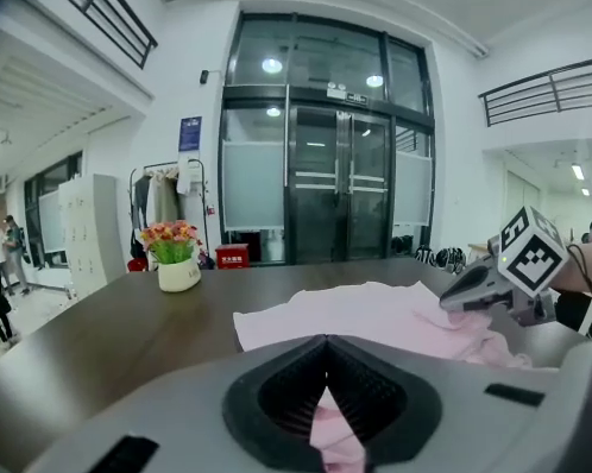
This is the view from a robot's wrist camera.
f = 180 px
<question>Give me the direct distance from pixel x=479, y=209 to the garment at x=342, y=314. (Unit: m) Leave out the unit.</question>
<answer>4.10</answer>
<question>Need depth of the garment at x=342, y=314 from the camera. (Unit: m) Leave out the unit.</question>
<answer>0.33</answer>
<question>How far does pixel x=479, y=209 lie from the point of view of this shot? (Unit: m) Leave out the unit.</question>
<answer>2.43</answer>
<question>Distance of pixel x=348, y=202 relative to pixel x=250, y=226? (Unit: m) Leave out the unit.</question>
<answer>1.49</answer>
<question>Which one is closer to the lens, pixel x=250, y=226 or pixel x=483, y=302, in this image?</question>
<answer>pixel x=483, y=302</answer>
